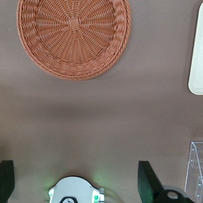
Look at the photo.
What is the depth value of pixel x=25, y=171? Pixel x=25, y=171 is at a depth of 77.2 centimetres.
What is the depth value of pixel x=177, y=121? Pixel x=177, y=121 is at a depth of 67.9 centimetres.
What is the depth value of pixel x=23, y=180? Pixel x=23, y=180 is at a depth of 78.7 centimetres.
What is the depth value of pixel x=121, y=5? Pixel x=121, y=5 is at a depth of 51.7 centimetres.
